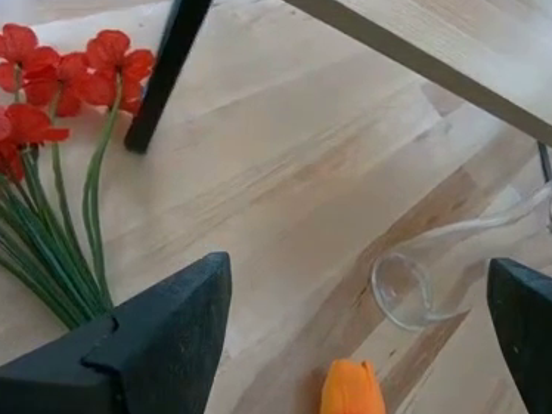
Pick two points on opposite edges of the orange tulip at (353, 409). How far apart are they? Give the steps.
True size ≈ 3.6 cm
Opposite edges: (319, 409), (385, 409)
Apparent size = 385 - 319 = 66 px
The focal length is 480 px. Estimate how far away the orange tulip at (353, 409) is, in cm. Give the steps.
Depth = focal length · true size / apparent size = 480 · 3.6 / 66 = 26.2 cm
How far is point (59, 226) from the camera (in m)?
0.230
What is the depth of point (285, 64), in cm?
37.2
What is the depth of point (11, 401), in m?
0.041
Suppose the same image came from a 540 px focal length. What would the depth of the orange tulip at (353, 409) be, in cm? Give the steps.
Depth = focal length · true size / apparent size = 540 · 3.6 / 66 = 29.5 cm
